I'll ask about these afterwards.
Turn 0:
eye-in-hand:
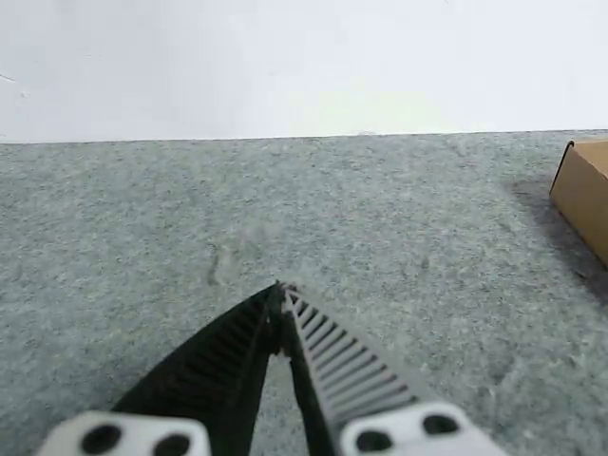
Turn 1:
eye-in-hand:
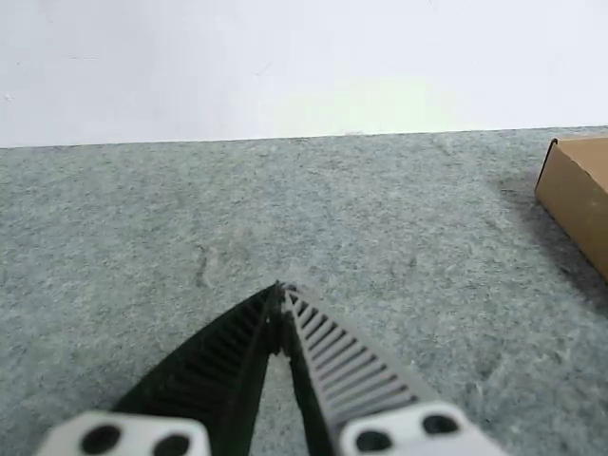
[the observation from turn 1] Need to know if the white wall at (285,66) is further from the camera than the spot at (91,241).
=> yes
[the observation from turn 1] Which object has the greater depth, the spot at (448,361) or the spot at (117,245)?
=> the spot at (117,245)
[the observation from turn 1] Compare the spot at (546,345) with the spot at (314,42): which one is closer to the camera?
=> the spot at (546,345)
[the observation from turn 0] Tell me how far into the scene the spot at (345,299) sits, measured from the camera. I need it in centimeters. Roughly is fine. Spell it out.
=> twenty-seven centimetres
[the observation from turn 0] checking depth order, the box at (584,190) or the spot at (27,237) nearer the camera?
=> the box at (584,190)
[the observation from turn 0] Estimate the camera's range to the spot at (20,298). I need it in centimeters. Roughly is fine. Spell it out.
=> twenty-nine centimetres
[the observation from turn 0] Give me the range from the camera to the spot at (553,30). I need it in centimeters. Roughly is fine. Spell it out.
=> thirty-nine centimetres
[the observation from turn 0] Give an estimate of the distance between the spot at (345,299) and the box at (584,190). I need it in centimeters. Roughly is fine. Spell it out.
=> nineteen centimetres
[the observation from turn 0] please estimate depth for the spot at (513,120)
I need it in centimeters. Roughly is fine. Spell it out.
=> forty-four centimetres
